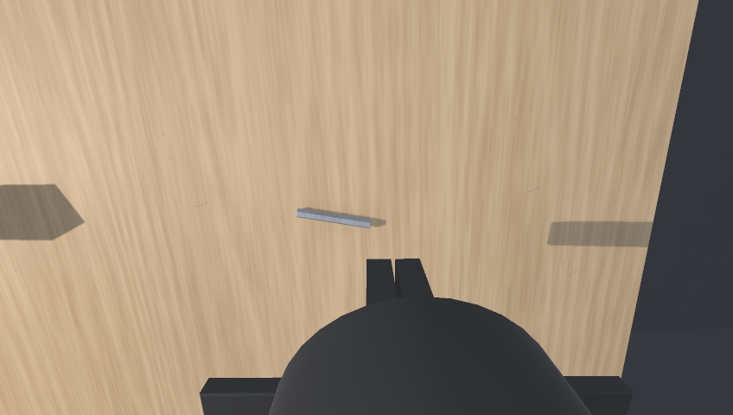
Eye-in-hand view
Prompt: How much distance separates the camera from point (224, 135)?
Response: 19.6 cm

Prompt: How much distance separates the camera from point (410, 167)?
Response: 20.3 cm

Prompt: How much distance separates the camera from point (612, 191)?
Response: 20.9 cm

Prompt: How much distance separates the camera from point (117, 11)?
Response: 17.8 cm

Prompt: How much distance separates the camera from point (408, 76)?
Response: 18.8 cm

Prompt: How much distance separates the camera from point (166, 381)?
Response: 24.4 cm

